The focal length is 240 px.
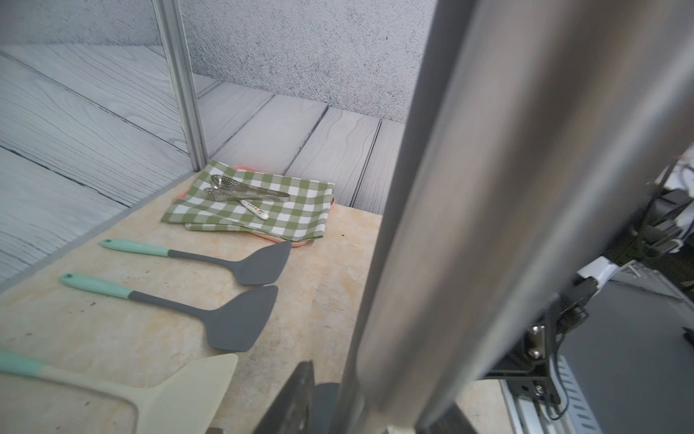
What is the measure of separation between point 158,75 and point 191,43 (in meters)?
0.097

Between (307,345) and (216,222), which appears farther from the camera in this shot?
(216,222)

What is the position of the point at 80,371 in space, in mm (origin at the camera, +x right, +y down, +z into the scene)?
(-310, 148, 272)

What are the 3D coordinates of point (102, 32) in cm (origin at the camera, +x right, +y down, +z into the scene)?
(-42.1, -30.9, 40.5)

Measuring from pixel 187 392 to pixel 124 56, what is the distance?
548mm

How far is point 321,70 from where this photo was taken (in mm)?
532

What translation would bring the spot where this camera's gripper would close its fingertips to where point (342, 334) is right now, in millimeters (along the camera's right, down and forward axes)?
(-19, 96, 270)

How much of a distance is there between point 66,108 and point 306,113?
39.9 centimetres

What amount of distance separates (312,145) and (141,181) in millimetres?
374

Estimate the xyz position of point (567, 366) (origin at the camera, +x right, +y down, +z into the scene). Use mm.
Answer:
(346, 208, 395)

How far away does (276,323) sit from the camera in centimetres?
35.8

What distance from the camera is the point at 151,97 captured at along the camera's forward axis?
501mm

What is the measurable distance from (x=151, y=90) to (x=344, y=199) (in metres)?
0.470

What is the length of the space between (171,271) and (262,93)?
1.357ft

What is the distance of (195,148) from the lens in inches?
24.26

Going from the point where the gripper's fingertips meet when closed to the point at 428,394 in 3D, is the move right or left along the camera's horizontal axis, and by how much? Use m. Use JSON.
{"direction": "right", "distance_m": 0.023}

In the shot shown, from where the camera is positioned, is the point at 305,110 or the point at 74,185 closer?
the point at 74,185

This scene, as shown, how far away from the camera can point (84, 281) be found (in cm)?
34.2

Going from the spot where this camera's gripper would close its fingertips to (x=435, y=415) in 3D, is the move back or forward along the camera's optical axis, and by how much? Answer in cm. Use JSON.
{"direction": "back", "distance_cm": 2.9}

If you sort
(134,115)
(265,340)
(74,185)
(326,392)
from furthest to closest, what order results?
(134,115) → (74,185) → (265,340) → (326,392)

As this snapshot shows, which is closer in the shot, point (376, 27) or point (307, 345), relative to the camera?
point (307, 345)

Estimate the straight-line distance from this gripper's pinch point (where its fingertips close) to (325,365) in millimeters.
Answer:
264

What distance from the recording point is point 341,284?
0.434 metres

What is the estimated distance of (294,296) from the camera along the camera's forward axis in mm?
397

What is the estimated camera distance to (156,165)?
53.8 cm

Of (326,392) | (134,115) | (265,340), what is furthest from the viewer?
(134,115)

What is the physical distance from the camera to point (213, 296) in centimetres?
37.0
